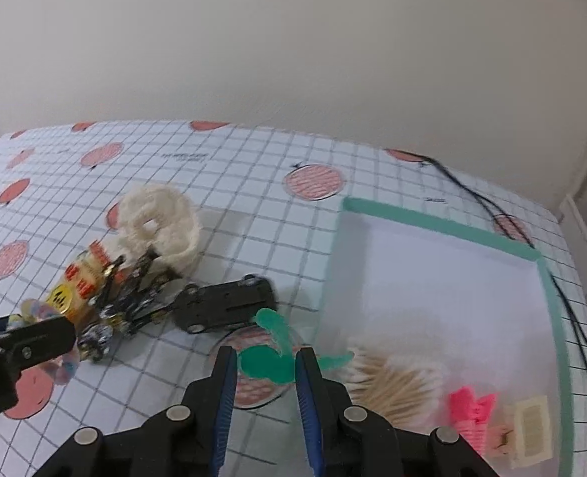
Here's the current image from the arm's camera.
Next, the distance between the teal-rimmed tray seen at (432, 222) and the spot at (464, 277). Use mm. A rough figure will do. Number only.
59
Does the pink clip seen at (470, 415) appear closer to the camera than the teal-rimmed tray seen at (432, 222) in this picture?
Yes
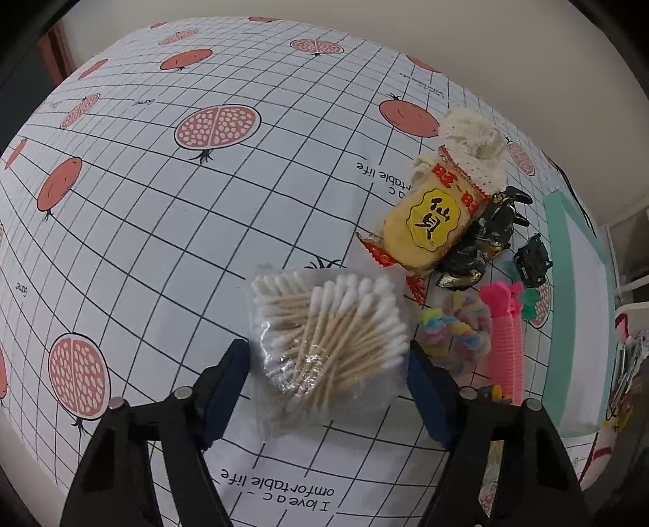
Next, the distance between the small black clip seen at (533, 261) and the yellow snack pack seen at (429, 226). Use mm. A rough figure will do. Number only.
115
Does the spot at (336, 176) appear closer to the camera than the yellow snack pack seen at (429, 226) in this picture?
No
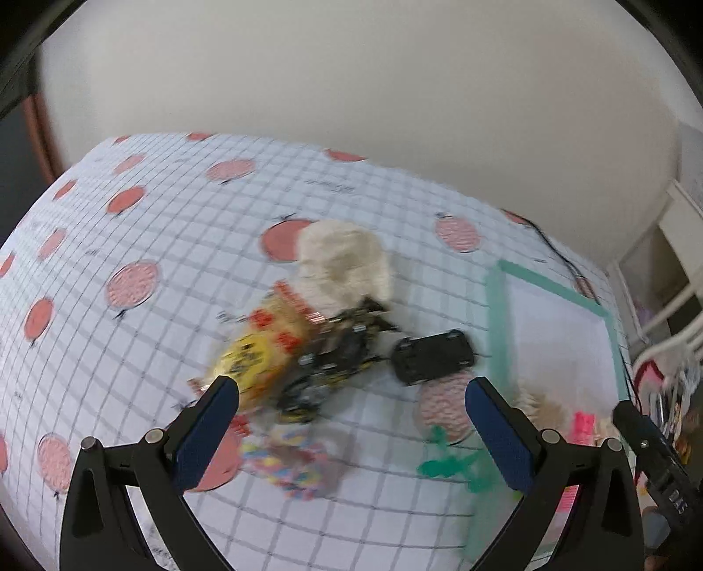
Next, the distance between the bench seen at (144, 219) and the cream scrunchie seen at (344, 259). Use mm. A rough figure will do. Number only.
269
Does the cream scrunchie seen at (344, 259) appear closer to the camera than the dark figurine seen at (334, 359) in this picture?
No
